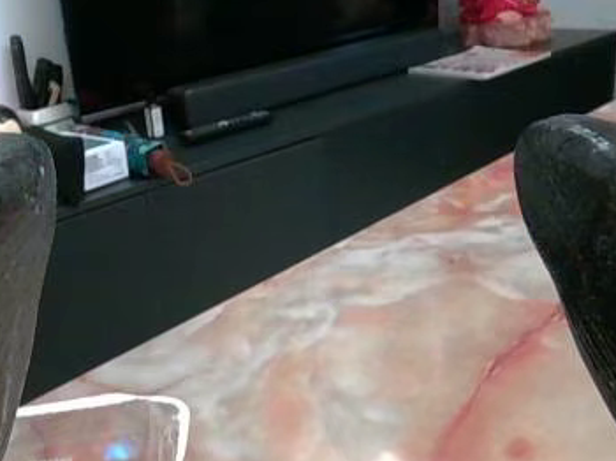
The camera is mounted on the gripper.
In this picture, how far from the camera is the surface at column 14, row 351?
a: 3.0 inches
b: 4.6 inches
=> a
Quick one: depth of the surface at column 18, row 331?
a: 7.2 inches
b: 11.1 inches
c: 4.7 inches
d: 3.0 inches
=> d
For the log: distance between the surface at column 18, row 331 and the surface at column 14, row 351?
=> 0.1 inches
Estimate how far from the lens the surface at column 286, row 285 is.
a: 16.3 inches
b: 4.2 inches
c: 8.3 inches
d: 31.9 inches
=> a
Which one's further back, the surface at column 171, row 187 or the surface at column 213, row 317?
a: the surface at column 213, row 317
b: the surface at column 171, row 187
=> b
